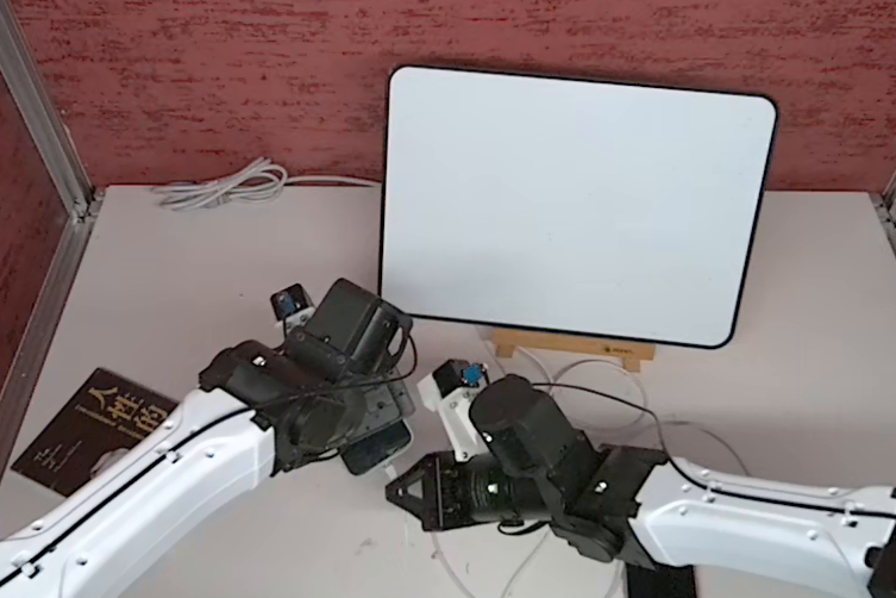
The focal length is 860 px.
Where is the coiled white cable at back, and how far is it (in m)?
(179, 195), 1.193 m
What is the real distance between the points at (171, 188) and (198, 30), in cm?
23.6
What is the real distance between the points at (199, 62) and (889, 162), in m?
0.97
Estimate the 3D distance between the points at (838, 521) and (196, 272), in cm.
87.0
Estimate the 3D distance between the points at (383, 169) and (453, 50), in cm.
21.7
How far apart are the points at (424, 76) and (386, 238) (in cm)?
18.9
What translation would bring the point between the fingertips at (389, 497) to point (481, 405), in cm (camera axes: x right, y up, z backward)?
8.3, 10.8, 13.5
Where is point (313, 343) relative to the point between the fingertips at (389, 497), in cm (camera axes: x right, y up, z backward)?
-4.3, 16.1, 18.6
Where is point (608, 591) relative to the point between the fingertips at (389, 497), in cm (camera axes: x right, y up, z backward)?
21.9, -11.1, -5.7
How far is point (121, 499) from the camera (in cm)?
48.3
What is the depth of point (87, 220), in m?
1.23
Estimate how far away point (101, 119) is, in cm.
117.3
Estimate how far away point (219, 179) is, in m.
1.21
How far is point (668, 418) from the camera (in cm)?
100.8
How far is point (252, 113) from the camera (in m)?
1.17
